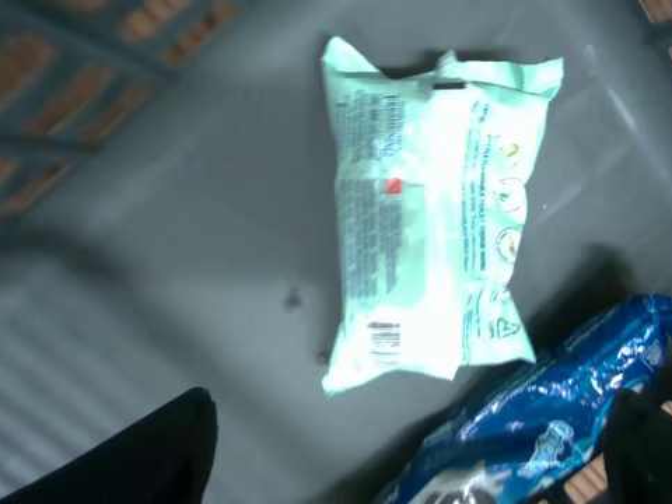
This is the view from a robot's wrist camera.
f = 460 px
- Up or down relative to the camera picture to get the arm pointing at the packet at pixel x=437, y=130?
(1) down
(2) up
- 2
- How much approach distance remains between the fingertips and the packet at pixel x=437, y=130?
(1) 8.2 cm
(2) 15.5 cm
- 1
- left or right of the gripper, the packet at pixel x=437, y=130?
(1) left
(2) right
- 2
